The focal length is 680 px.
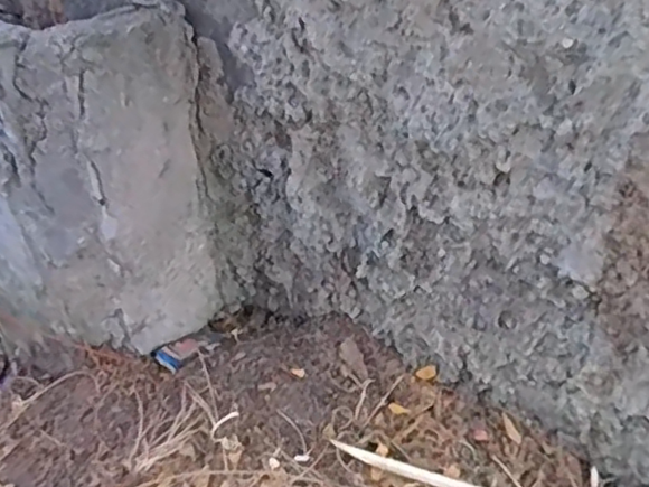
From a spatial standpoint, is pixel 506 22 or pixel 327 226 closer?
pixel 506 22

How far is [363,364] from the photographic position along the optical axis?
107.2 centimetres

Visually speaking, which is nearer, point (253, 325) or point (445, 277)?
point (445, 277)

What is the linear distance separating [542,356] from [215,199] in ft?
1.869

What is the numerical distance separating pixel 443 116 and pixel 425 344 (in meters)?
0.383

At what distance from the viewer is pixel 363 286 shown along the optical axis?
1067 millimetres

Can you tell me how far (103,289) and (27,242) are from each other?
0.129 m

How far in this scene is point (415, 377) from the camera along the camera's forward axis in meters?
1.066

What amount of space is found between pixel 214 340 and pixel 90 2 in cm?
58.7

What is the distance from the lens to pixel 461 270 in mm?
964

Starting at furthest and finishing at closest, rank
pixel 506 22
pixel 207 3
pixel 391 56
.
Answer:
pixel 207 3 → pixel 391 56 → pixel 506 22

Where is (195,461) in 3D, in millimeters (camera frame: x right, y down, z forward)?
(-182, 306, 986)

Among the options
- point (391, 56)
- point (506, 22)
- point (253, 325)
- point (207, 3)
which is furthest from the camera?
point (253, 325)

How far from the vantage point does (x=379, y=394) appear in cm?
104.9

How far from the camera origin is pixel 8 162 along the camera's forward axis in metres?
0.932

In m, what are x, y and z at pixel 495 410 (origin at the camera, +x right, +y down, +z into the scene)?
(0.253, 0.246, 1.030)

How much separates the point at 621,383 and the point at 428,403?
278 millimetres

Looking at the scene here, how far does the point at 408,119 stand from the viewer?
2.863 ft

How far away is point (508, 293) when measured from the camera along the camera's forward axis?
0.934 m

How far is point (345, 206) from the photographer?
100.7cm

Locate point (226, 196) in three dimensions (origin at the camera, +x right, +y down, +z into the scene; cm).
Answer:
(-16.1, -7.8, 112.4)

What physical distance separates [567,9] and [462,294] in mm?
425
